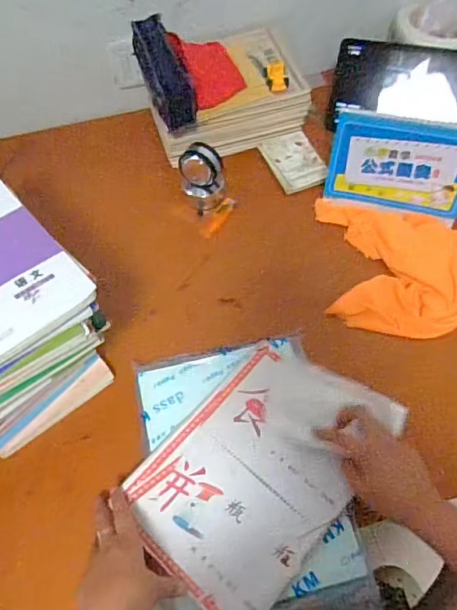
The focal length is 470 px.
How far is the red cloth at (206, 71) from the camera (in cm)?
78.0
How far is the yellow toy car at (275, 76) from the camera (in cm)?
81.0
